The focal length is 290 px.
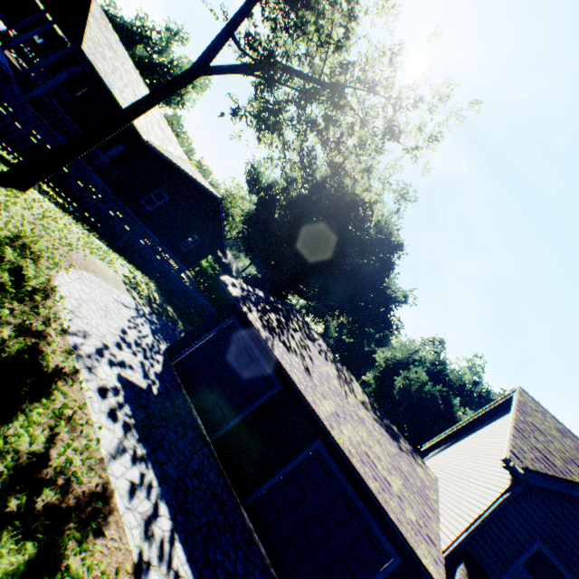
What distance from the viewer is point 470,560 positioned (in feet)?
23.9

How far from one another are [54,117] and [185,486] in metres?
21.7

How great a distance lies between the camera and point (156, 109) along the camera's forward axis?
19844mm

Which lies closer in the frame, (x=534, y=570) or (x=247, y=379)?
(x=247, y=379)

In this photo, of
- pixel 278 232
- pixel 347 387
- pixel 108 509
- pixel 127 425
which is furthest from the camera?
pixel 278 232

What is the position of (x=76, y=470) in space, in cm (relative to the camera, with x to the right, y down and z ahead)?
(-338, 288, 459)

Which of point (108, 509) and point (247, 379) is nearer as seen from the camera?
point (108, 509)

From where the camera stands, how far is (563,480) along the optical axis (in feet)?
24.1

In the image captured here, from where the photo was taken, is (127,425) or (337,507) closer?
(127,425)

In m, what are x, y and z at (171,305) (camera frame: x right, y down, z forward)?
(-7.00, 0.94, 17.17)

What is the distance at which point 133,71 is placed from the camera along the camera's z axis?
17750mm

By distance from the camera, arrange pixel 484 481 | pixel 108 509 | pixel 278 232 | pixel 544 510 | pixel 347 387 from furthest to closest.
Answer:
pixel 278 232, pixel 347 387, pixel 484 481, pixel 544 510, pixel 108 509

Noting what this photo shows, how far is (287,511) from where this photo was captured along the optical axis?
8.53 m

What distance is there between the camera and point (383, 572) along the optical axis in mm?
7543

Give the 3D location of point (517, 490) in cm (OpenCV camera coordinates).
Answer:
(594, 526, 756)

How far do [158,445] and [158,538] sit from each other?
6.94 feet

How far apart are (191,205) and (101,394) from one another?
17.8 m

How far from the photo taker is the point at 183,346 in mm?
11477

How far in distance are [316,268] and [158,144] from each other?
83.5 feet

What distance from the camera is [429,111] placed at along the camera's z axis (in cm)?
1389

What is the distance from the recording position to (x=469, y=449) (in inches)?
497

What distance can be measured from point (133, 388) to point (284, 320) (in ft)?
22.2

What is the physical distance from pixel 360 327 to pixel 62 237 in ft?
131
